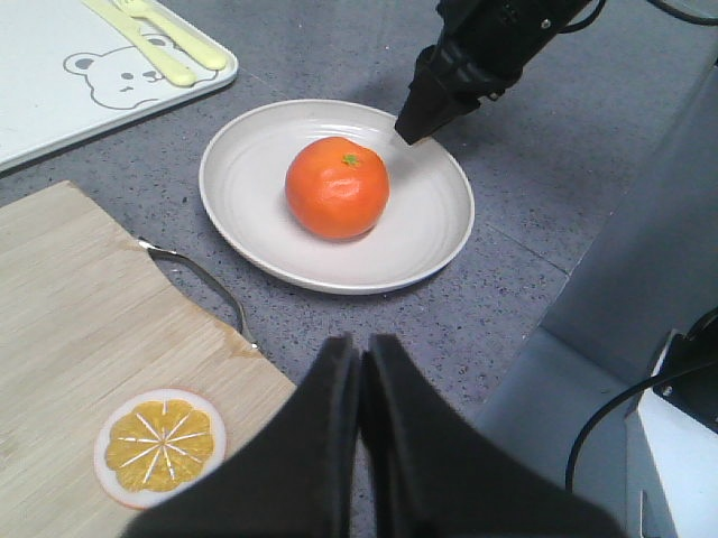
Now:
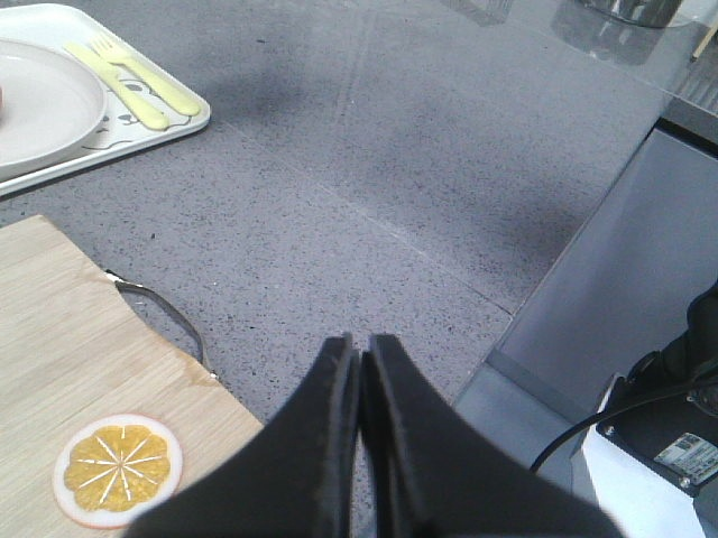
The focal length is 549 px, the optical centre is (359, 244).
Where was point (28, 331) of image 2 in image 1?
[61, 303]
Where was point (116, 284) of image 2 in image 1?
[149, 251]
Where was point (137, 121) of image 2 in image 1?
[162, 78]
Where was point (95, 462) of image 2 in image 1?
[137, 440]
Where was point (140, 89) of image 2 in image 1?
[164, 43]
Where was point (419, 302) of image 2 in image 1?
[467, 262]
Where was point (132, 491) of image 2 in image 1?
[176, 470]
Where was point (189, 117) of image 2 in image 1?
[215, 71]
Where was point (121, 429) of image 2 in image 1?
[162, 405]
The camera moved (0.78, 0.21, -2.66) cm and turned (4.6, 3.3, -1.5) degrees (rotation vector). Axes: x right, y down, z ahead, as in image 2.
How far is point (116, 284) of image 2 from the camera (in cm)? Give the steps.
Same point in image 1: (149, 251)
Lens distortion: small
Corrected for the turn = (149, 251) rotated by (-4.6, -3.3, 1.5) degrees = (110, 290)
Parallax in x = 110 - 116 = -6 px, too small to triangulate
Estimated depth ~ 36.0 cm
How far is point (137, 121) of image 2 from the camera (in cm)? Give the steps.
Same point in image 1: (162, 78)
Lens distortion: small
Corrected for the turn = (162, 78) rotated by (-4.6, -3.3, 1.5) degrees = (134, 116)
Parallax in y = 116 - 121 = -5 px, too small to triangulate
Estimated depth ~ 50.4 cm
